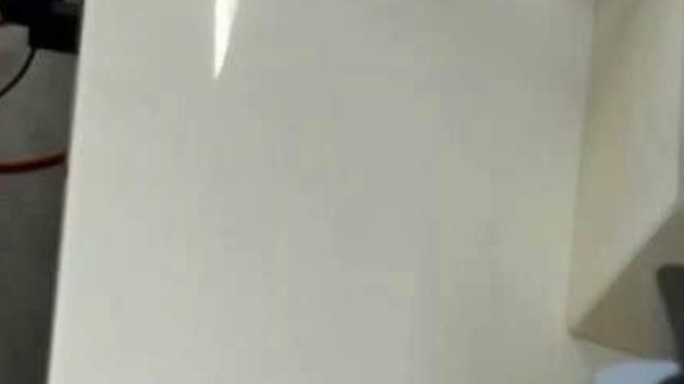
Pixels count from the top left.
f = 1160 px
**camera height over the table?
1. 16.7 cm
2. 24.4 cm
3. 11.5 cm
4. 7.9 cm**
2.

